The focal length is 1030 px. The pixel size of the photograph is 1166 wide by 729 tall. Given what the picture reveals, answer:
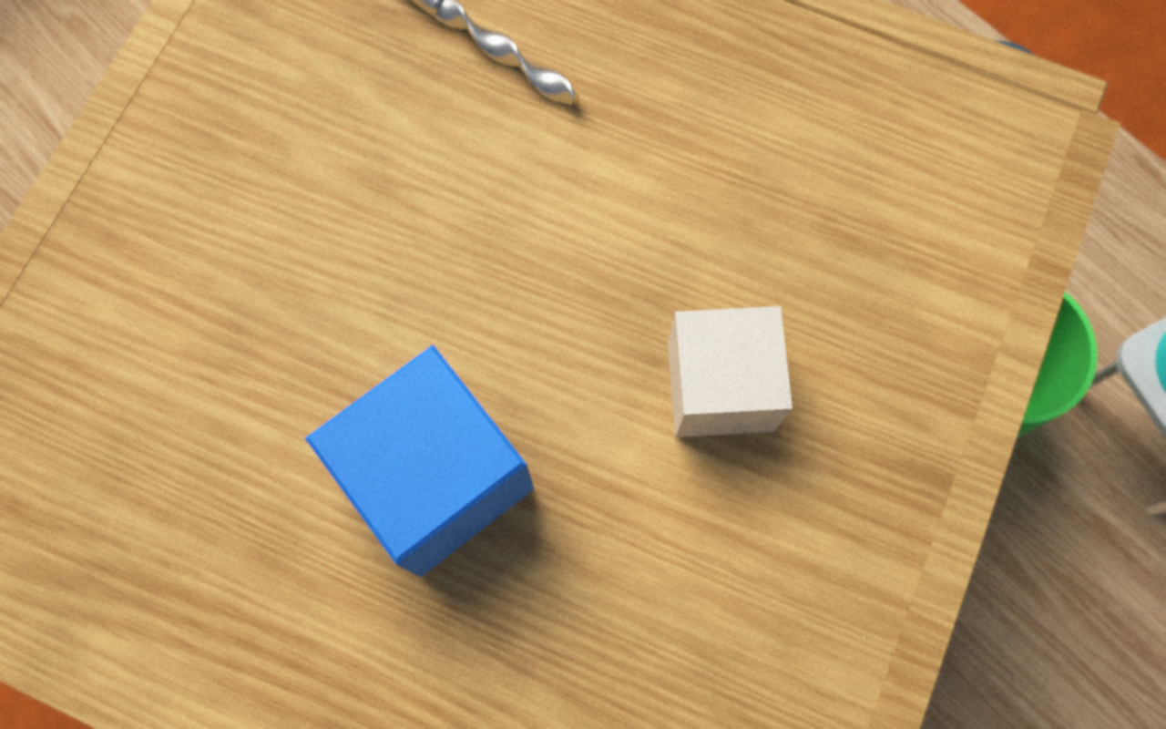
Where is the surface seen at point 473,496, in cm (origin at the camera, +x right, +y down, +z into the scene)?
(-2.9, 3.4, 27.0)

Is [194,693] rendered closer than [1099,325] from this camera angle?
Yes

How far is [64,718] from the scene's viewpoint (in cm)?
129.8

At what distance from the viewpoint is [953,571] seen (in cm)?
30.6

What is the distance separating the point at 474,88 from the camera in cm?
35.2

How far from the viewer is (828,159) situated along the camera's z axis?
0.344 meters

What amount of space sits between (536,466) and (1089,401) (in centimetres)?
43.3

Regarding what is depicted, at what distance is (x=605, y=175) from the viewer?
342 mm

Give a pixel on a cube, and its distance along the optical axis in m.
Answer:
(728, 371), 0.292 m

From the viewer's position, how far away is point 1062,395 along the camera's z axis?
1.782ft

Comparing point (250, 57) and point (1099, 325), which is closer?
point (250, 57)

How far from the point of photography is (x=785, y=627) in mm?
302

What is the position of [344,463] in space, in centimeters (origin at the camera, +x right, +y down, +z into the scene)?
(-6.3, 2.6, 27.3)

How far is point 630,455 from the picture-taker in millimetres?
316

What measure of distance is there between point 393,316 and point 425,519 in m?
0.084

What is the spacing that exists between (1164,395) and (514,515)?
38.1 cm

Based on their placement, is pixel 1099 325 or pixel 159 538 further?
pixel 1099 325

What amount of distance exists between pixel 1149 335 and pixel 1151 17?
1.295 metres
